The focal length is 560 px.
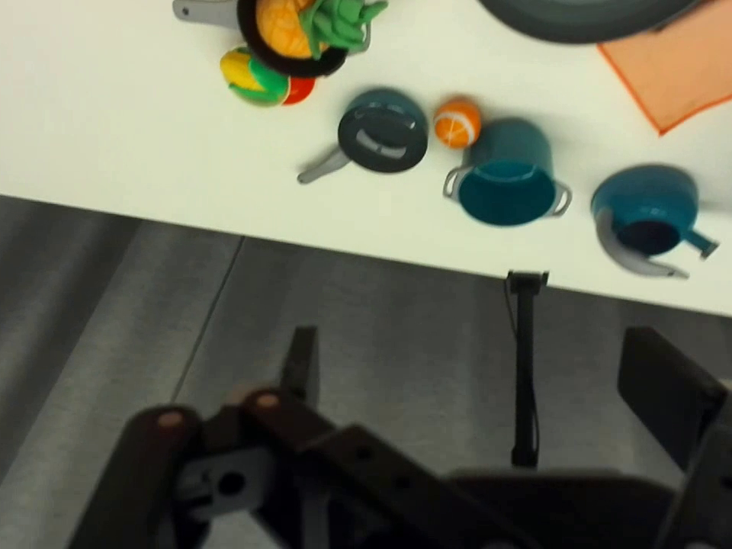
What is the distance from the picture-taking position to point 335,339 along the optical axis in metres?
1.14

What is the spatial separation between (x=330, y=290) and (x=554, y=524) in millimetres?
1123

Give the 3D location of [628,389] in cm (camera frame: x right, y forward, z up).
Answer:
(7.3, 15.7, -3.2)

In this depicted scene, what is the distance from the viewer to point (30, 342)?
1065 mm

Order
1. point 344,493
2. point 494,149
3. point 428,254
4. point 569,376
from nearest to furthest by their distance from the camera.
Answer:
point 344,493 < point 494,149 < point 428,254 < point 569,376

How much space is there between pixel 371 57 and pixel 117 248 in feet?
2.62

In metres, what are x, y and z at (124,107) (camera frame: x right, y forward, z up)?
(-0.334, 0.769, 0.231)

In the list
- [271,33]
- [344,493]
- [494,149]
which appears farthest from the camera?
[494,149]

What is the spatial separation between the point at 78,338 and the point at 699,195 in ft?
3.52

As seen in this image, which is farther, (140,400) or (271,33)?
(140,400)

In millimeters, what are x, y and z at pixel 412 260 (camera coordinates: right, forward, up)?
(77, 939, 24)

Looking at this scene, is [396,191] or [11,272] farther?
[11,272]

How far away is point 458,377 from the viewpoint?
1.12 meters

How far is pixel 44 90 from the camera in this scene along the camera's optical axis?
76.7 cm

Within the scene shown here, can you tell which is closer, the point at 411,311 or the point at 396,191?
the point at 396,191

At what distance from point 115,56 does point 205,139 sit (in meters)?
0.15

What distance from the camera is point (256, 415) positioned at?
4.36 inches

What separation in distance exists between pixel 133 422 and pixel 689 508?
95 mm

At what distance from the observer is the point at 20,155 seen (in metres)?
0.89

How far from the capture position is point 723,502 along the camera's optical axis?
0.265 feet

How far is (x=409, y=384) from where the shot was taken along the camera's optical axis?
1.11m

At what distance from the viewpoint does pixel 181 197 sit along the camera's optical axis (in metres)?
0.91

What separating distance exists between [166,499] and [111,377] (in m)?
1.07
